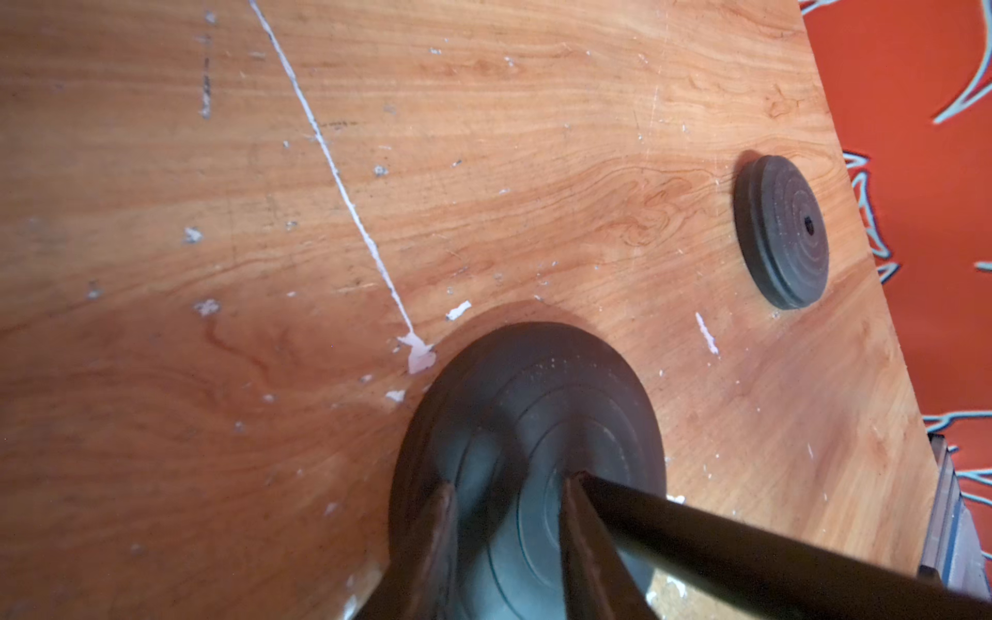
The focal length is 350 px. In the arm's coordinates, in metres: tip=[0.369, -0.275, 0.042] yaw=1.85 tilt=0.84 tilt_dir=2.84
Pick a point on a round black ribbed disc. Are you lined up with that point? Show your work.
Round black ribbed disc: at (528, 429)
Going straight down, the gripper lands at: (488, 489)
Gap right in the image ~ 0.014 m
Gap up in the image ~ 0.015 m
Image right, in the arm's axes = (cos(yaw), sin(yaw)) = (cos(1.85), sin(1.85)) = (-0.276, 0.961)
Image up, in the arm's axes = (-sin(yaw), cos(yaw)) = (-0.961, -0.276)
Move = gap right * image right + gap up * image up = 0.014 * (-0.276, 0.961) + 0.015 * (-0.961, -0.276) = (-0.018, 0.009) m
Target = tip + move = (0.369, -0.275) + (-0.018, 0.009) = (0.351, -0.266) m
Length of the move = sqrt((-0.018)**2 + 0.009**2) = 0.02012 m
Lined up (within 0.02 m)? 0.02012 >= 0.02, so no
